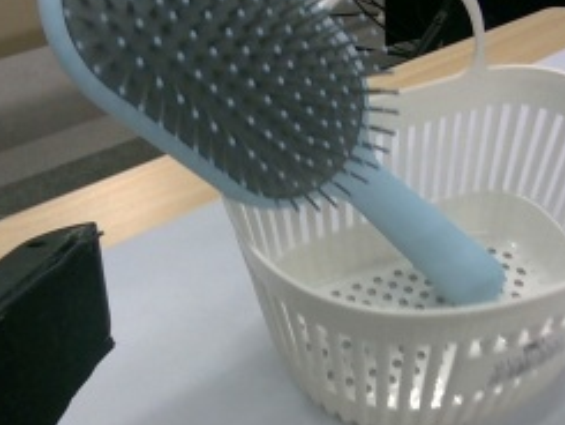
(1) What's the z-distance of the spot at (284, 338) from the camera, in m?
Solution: 0.194
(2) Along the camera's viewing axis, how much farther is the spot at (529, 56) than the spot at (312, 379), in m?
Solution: 0.256
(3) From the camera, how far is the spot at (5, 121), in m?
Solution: 1.807
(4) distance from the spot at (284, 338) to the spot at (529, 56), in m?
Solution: 0.407
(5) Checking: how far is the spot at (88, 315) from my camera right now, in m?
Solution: 0.086
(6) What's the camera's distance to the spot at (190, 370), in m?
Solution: 0.249
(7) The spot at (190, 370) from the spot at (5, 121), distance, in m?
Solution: 1.857
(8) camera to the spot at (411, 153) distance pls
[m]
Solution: 0.245
